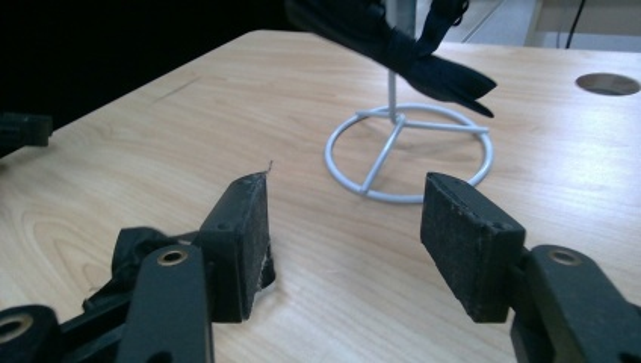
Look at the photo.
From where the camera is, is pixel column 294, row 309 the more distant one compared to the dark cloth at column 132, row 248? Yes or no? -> no
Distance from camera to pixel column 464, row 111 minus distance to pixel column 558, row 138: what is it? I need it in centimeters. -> Pixel column 464, row 111 is farther by 4.8 centimeters.
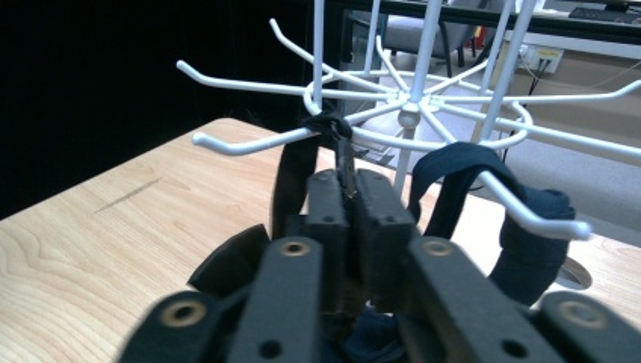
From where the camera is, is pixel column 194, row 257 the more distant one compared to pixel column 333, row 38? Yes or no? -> no
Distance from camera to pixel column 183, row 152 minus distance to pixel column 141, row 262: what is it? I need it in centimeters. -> Pixel column 183, row 152 is farther by 17.7 centimeters.
